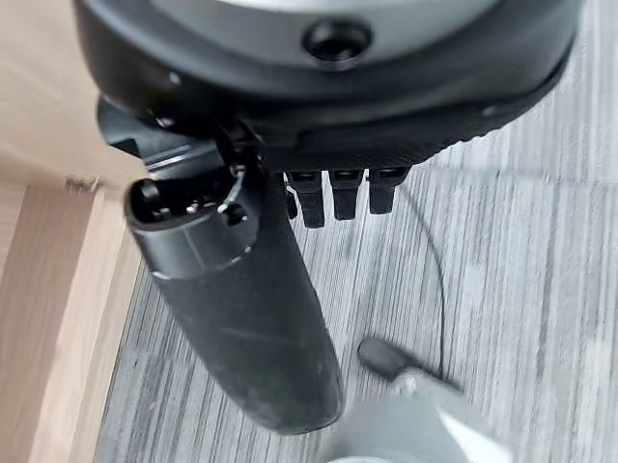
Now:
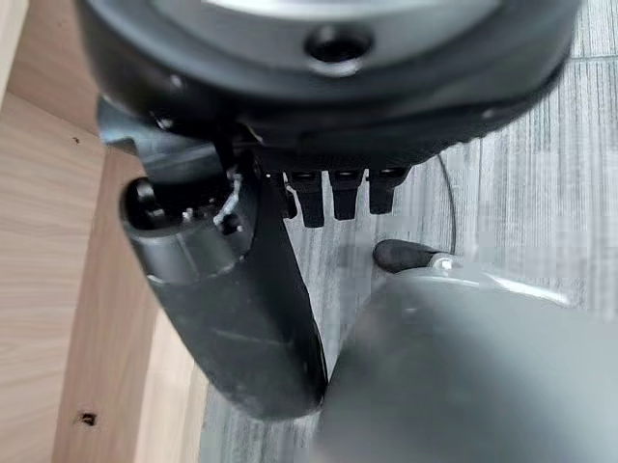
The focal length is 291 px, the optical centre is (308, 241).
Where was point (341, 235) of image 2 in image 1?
hidden
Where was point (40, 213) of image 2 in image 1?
out of view
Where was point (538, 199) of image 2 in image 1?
[412, 303]
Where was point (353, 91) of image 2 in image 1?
on the gripper
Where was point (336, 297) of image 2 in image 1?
hidden
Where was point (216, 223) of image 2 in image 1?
moved
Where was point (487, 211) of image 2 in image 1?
[368, 307]
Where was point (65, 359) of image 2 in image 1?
out of view
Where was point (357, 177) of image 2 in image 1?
on the gripper
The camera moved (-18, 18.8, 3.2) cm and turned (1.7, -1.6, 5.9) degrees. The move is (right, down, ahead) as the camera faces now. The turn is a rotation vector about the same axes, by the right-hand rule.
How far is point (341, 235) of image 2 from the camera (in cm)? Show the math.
Same point in image 1: hidden, so can't triangulate
Depth ≈ 60.3 cm
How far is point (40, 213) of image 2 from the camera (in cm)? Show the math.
Same point in image 1: out of view, so can't triangulate
Depth ≈ 55.0 cm
